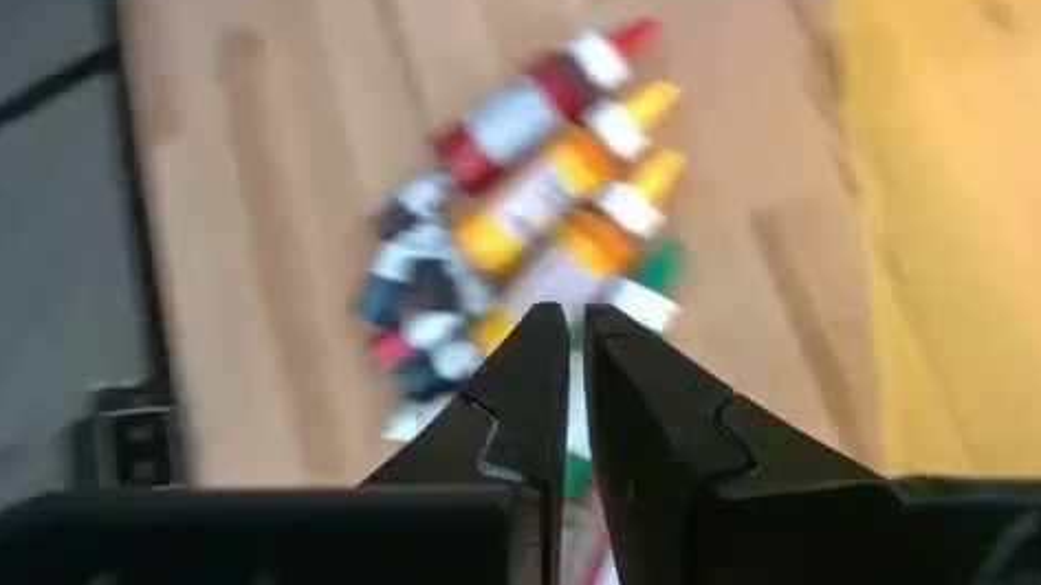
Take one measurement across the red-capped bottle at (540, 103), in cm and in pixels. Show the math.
True size ≈ 11.8 cm
Edge pixels: (450, 170), (654, 20)
Apparent size = sqrt((654 - 450)^2 + (170 - 20)^2) = 253 px
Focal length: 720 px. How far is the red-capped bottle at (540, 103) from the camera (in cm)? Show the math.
Depth = focal length * true size / apparent size = 720 * 11.8 / 253 = 33.6 cm
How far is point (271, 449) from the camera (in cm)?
37.3
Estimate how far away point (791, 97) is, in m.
0.322
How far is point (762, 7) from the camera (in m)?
0.334
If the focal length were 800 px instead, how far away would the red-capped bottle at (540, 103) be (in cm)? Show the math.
Depth = focal length * true size / apparent size = 800 * 11.8 / 253 = 37.3 cm
